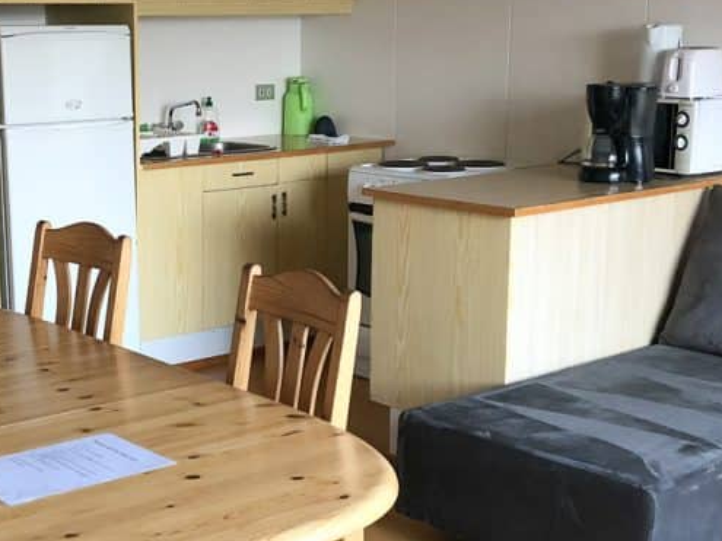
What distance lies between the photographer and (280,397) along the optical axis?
252 cm

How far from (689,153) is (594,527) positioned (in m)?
1.67

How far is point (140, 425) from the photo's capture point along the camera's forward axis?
223cm

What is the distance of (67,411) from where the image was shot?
2.31 metres

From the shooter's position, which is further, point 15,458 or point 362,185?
point 362,185

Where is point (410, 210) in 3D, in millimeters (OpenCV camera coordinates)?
(151, -188, 4024)

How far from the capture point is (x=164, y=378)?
2.53 meters

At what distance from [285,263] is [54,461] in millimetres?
3606

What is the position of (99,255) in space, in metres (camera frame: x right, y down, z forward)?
(-0.64, -0.04, 3.04)

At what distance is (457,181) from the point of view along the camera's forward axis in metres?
4.38

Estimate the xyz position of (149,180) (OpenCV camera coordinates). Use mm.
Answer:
(-853, -366, 5050)

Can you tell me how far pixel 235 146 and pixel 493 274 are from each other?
2176 mm

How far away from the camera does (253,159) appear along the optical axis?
539 cm

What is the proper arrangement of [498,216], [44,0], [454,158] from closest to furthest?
1. [498,216]
2. [44,0]
3. [454,158]

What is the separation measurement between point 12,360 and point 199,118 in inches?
125

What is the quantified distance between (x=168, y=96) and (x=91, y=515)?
4047 mm

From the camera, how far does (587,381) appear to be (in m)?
3.89

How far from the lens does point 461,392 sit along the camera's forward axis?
13.0 ft

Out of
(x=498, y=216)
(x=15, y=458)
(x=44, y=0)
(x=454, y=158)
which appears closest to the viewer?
(x=15, y=458)

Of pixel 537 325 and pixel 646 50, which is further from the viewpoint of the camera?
pixel 646 50

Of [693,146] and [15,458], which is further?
[693,146]

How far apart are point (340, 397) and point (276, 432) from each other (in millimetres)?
206

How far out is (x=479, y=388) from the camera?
3.92 m
